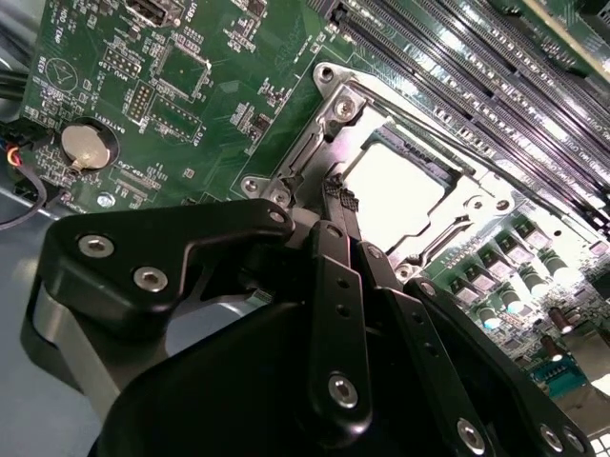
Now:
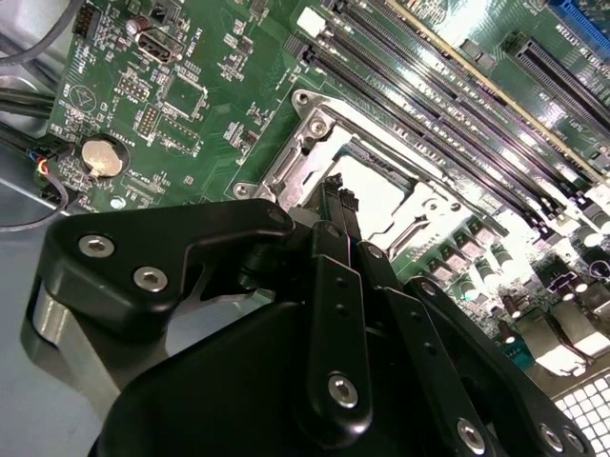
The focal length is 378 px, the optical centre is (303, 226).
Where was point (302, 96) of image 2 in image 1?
[326, 71]
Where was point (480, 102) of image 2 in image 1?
[542, 77]
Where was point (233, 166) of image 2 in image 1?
[242, 156]
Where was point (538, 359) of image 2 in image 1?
[593, 381]
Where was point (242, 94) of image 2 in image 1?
[253, 69]
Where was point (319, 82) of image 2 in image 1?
[347, 53]
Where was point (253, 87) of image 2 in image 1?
[266, 59]
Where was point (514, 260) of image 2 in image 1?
[568, 267]
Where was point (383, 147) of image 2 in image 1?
[422, 133]
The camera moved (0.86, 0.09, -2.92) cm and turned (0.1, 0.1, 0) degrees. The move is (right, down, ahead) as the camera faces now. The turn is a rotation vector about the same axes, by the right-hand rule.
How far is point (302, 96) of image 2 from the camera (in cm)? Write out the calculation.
Same point in image 1: (326, 71)
Lens distortion: small
With the camera's turn undone = (326, 71) rotated by (-0.1, -0.1, 0) degrees = (325, 72)
Shift in y = 72 − 96 = -24 px
Pixels from centre = 72 − 226 = -154 px
Depth = (focal length × move down − pixels from centre × move ahead) ÷ shift = (378 × 0.09 − (-154) × (-2.92)) ÷ (-24) = (34.02 − 449.68) ÷ (-24) = -415.66 ÷ (-24) = 17.3 cm
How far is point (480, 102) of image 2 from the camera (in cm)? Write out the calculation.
Same point in image 1: (542, 77)
Lens distortion: small
With the camera's turn undone = (542, 77) rotated by (-0.1, -0.1, 0) degrees = (541, 78)
Shift in x = 541 − 480 = 61 px
Pixels from centre = 541 − 303 = 238 px
Depth = (focal length × move right − pixels from centre × move ahead) ÷ shift = (378 × 0.86 − 238 × (-2.92)) ÷ 61 = (325.08 − (-694.96)) ÷ 61 = 1020.04 ÷ 61 = 16.7 cm
